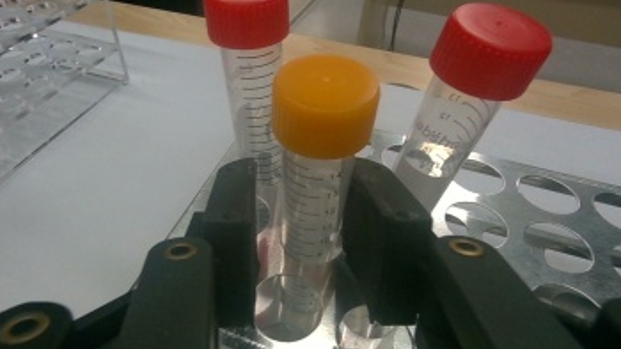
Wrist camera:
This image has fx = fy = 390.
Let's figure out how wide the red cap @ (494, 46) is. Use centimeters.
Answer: It measures about 2.0 cm.
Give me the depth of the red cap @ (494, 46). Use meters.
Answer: Somewhere near 0.073 m.
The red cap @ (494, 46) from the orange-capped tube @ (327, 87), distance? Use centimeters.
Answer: Just about 3.3 cm.
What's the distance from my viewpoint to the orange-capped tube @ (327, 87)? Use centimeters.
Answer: Somewhere near 7.1 cm.
